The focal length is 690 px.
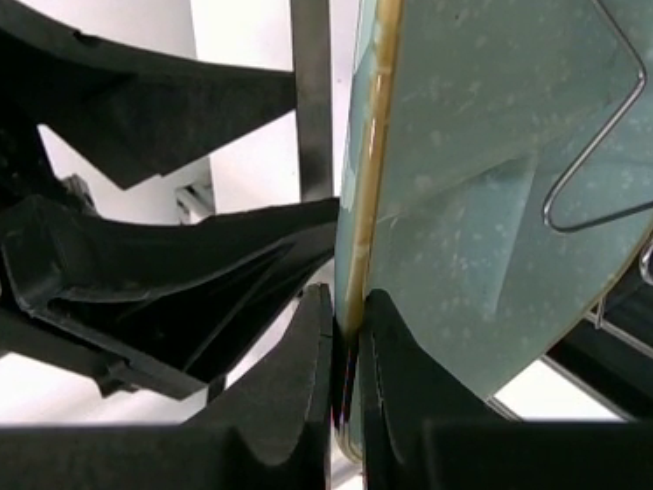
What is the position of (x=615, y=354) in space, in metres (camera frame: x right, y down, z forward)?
(0.123, 0.046, 0.289)

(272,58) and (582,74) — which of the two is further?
(272,58)

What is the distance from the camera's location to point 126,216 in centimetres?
77.0

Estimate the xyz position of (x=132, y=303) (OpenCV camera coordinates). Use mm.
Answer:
(-49, 15, 179)

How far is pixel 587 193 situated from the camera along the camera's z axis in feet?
0.609

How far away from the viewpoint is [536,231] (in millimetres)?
179

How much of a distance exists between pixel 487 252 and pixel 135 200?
0.651 metres

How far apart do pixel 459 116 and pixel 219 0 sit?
0.440 m

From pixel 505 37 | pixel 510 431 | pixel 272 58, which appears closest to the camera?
pixel 510 431

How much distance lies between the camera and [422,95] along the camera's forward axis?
0.127 meters

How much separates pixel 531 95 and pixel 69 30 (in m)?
0.134

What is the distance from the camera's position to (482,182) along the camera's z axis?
0.505 ft

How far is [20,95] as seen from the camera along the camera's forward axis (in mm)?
198

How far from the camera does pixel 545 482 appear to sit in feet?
0.110

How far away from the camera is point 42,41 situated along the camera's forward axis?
0.189 m

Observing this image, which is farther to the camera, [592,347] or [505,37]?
[592,347]

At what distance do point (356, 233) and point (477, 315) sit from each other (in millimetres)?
71

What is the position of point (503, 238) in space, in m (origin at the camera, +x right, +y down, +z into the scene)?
(0.044, -0.002, 0.171)

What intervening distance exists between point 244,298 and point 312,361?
0.102 m

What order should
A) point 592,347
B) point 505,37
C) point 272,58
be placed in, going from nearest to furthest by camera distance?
point 505,37, point 592,347, point 272,58

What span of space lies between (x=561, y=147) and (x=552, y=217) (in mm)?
22

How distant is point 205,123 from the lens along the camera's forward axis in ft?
0.785

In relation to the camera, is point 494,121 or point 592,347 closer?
point 494,121
